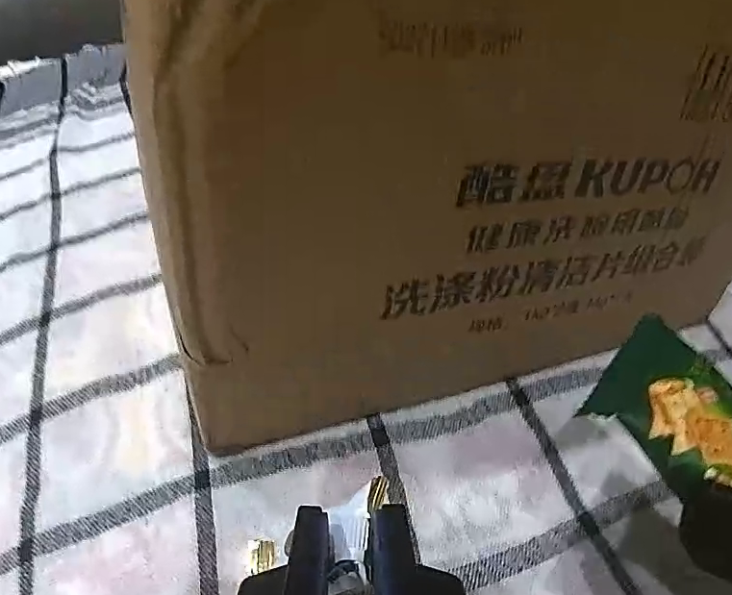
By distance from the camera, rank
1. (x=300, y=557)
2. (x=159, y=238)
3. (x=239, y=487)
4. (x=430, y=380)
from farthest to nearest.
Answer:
(x=430, y=380)
(x=239, y=487)
(x=159, y=238)
(x=300, y=557)

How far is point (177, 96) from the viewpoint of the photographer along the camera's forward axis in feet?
0.33

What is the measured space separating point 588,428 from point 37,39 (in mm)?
612

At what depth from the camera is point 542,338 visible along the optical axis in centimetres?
20.1

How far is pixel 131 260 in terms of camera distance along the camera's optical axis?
0.25 meters

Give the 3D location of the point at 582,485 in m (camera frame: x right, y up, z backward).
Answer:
(0.073, -0.061, -0.181)

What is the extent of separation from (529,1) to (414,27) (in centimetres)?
2.7

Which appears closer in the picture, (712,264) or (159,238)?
(159,238)

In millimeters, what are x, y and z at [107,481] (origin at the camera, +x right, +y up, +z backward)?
(-82, -56, -167)

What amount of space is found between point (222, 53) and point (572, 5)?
0.246 ft

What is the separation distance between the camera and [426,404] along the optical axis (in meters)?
0.20

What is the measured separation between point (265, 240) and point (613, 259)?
117 mm

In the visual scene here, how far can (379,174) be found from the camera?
12.8 cm

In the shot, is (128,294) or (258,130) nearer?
(258,130)

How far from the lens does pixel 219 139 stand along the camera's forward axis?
0.352 feet

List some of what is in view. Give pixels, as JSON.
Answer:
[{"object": "small white candy wrapper", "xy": [349, 526]}]

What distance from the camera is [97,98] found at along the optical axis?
1.323 feet

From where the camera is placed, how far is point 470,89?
120 millimetres
